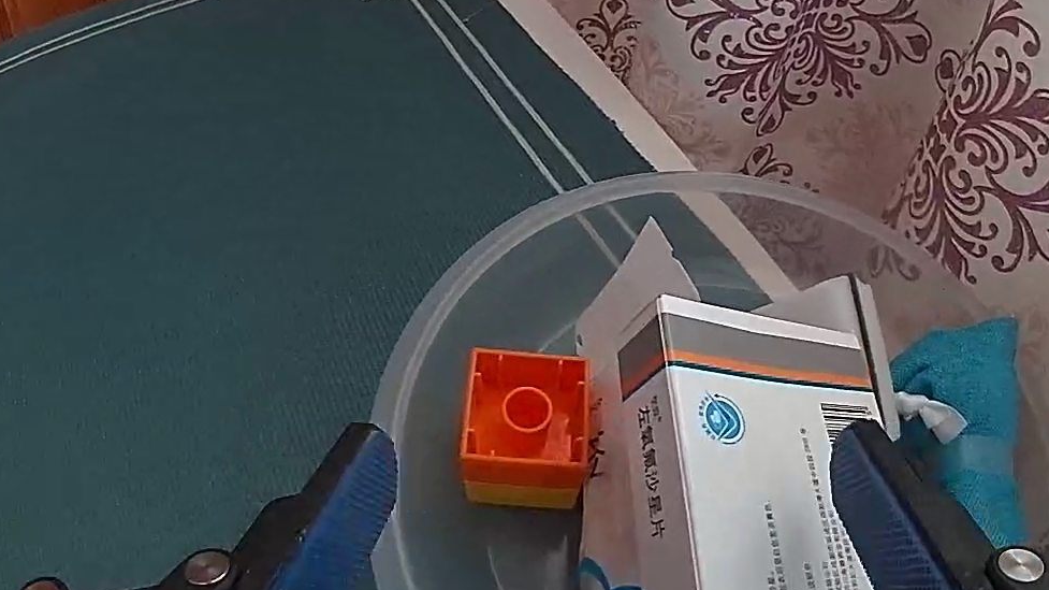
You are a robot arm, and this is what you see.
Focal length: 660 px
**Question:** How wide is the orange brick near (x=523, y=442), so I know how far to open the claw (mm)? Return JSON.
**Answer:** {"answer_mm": 32}

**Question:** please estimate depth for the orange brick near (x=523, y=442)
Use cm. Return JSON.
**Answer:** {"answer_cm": 15.8}

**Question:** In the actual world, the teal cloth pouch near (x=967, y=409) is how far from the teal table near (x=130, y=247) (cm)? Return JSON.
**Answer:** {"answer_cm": 31.5}

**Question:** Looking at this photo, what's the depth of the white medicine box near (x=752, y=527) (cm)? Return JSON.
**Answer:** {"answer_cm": 11.9}

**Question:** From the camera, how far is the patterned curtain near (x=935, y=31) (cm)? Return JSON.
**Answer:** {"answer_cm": 27.6}

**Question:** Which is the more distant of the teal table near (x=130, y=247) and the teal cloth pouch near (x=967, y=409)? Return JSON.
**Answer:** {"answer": "teal table"}

